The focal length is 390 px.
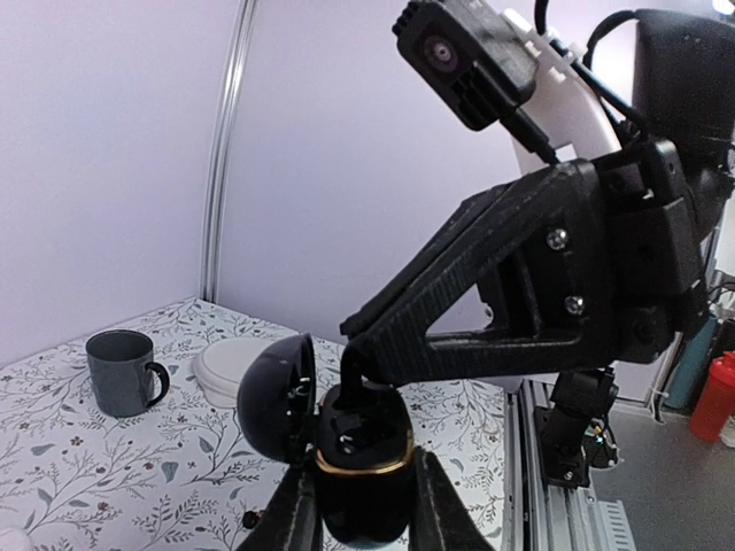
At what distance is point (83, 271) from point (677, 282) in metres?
0.74

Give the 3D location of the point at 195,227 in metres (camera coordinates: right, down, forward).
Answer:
(-0.383, -0.097, 0.834)

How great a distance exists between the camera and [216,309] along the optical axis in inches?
32.38

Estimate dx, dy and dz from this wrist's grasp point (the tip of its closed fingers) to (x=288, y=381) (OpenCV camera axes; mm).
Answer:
(-17, -27, -9)

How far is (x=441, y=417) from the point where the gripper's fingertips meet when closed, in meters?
0.51

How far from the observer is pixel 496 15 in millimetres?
114

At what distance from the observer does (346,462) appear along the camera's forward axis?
0.07 m

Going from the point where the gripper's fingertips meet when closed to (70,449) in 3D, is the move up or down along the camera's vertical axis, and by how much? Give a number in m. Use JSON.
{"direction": "down", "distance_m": 0.151}

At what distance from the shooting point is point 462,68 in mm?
125

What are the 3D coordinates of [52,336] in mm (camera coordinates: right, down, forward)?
(-525, 112, 509)

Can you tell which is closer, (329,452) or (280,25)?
(329,452)

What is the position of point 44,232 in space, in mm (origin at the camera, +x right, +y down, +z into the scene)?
(-499, -60, 469)

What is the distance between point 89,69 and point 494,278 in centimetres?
67.4

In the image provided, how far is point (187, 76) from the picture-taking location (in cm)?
67.9

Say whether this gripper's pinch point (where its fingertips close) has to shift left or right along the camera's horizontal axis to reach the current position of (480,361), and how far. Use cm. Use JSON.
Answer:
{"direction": "right", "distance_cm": 3.3}

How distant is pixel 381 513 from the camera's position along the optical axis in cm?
6.9

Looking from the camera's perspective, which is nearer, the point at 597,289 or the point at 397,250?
the point at 597,289

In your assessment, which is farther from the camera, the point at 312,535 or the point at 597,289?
the point at 597,289

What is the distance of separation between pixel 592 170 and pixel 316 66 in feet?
2.49

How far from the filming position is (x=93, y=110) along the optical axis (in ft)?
1.64

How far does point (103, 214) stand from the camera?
1.901ft

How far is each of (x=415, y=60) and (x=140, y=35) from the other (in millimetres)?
668

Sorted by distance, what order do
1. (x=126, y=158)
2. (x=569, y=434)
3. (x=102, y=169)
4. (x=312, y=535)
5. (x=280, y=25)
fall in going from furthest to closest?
(x=280, y=25) > (x=126, y=158) > (x=102, y=169) > (x=569, y=434) > (x=312, y=535)

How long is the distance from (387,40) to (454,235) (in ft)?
2.33

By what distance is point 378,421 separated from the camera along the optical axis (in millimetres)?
86

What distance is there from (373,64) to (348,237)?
1.145ft

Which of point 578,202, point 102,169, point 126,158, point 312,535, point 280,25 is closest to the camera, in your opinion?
point 312,535
